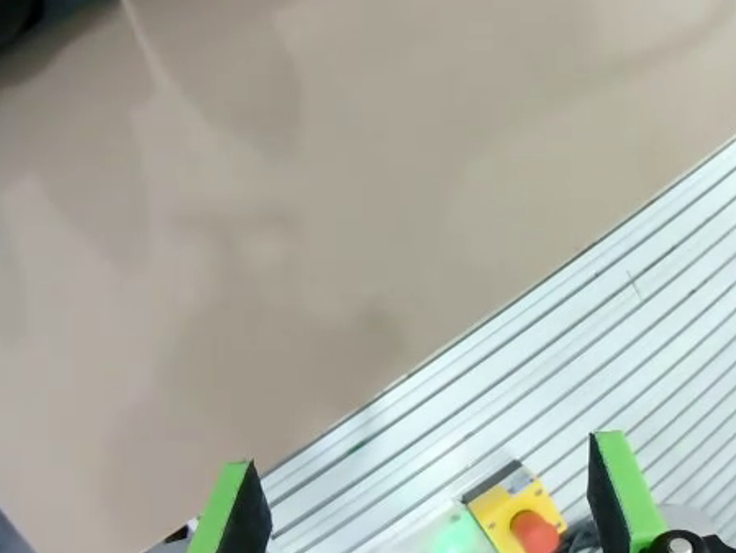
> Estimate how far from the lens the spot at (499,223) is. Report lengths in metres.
0.431
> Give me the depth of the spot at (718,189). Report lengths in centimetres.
61.9
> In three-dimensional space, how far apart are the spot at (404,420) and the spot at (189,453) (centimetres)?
23.8
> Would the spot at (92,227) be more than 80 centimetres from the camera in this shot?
No.
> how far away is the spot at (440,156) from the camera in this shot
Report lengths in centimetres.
42.0
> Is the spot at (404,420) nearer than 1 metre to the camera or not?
Yes.
